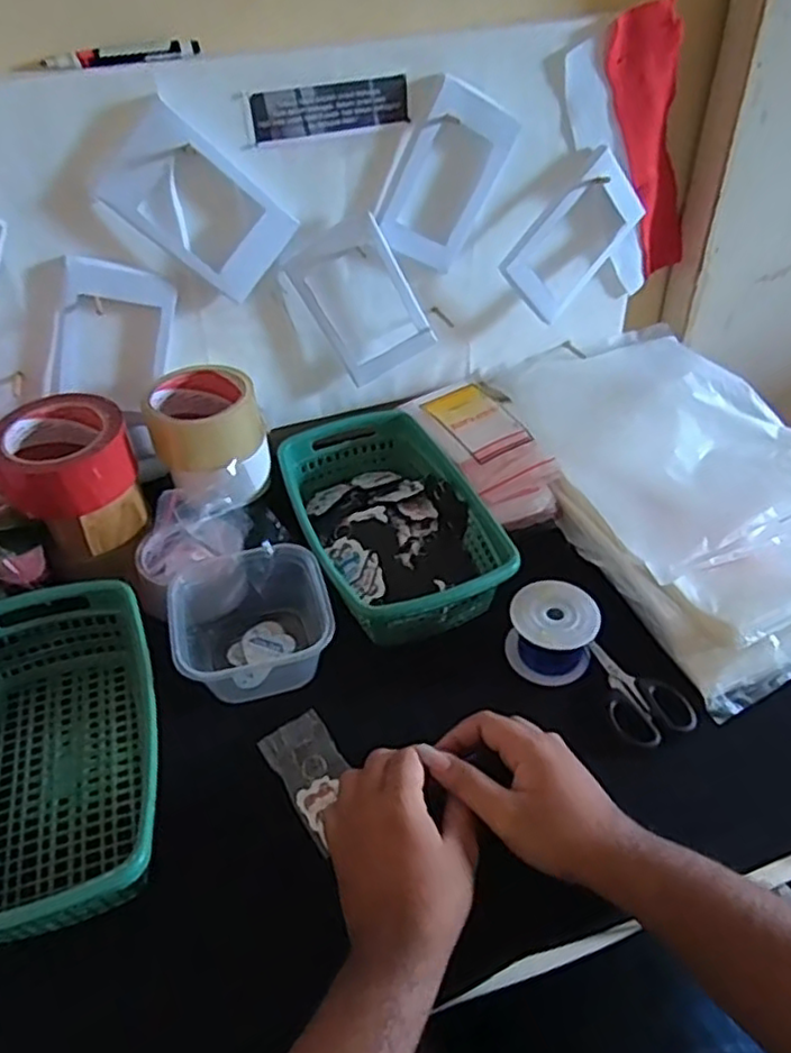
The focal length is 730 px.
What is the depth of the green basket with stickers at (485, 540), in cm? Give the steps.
Edge pixels: (332, 420), (464, 624)
Real span ≈ 21.8 cm
Span in pixels = sqrt((464 - 332)^2 + (624 - 420)^2) = 243 px
Distance from the camera = focal length * real span / span in pixels = 730 * 21.8 / 243 = 65.5 cm
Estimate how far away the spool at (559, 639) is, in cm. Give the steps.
Edge pixels: (553, 579), (553, 687)
Real span ≈ 8.4 cm
Span in pixels = 687 - 579 = 108 px
Distance from the camera = focal length * real span / span in pixels = 730 * 8.4 / 108 = 56.8 cm
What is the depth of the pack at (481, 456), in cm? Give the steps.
Edge pixels: (439, 390), (548, 520)
Real span ≈ 16.7 cm
Span in pixels = sqrt((548 - 439)^2 + (520 - 390)^2) = 170 px
Distance from the camera = focal length * real span / span in pixels = 730 * 16.7 / 170 = 71.7 cm
